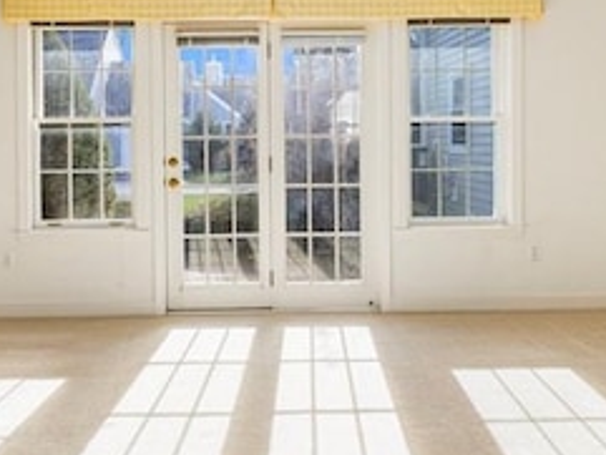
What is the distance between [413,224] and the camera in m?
4.96

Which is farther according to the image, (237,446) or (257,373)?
(257,373)

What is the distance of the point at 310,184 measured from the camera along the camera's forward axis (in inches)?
195

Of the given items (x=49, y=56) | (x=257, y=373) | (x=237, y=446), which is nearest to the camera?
(x=237, y=446)

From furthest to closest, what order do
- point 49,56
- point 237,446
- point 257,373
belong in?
point 49,56
point 257,373
point 237,446

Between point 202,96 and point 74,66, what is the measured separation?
87 centimetres

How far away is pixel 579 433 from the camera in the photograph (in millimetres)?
2949

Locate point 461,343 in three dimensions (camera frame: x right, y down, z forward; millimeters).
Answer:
(865, 619, 4214)

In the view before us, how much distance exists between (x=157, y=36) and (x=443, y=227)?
2.26 m

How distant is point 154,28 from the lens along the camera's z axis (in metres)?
4.67

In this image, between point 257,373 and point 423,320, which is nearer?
point 257,373

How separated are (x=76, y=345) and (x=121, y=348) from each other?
0.27 meters

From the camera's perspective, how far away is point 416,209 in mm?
4995

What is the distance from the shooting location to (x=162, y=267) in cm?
485

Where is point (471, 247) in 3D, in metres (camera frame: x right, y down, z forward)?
(1.09, 0.11, 4.94)

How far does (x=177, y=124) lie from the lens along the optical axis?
15.8ft

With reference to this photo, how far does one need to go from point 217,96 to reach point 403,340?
195 centimetres

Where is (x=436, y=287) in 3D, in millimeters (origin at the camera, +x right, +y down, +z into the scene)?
(863, 375, 4959)

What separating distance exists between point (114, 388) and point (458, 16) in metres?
3.08

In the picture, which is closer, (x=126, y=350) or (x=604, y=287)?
(x=126, y=350)

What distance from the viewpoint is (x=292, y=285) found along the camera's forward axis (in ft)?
16.4

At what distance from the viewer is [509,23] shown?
15.9 ft

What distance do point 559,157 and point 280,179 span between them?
184 centimetres
